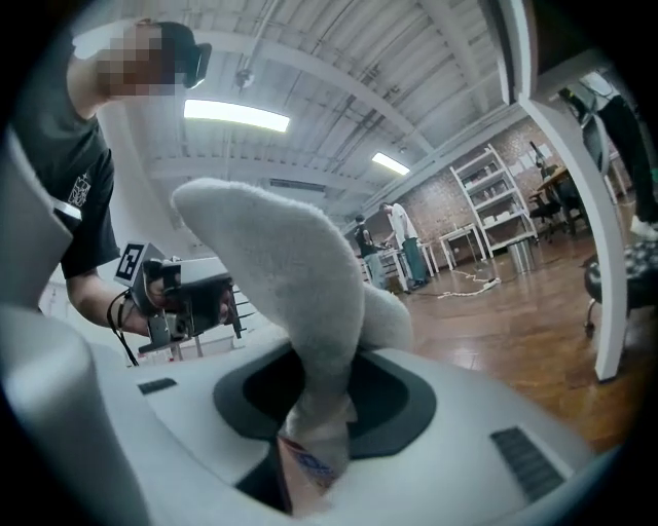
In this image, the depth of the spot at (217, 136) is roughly one hundred sixty-six centimetres.
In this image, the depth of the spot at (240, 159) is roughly two hundred twenty-eight centimetres.
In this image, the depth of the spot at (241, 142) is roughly one hundred ninety-six centimetres.
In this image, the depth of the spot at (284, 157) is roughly two hundred sixty centimetres.
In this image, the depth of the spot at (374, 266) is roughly two hundred sixty-seven centimetres.
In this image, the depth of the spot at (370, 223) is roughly five hundred twenty-three centimetres.
